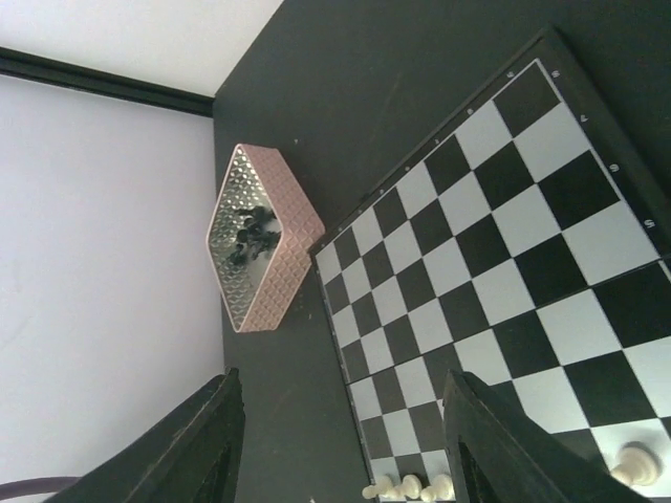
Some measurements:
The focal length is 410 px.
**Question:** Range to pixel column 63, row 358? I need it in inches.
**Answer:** 23.7 inches

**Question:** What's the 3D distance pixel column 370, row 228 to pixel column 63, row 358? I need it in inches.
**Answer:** 20.9 inches

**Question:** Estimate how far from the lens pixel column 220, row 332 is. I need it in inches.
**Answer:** 29.1 inches

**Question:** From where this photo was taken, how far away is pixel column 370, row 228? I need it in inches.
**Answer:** 13.7 inches

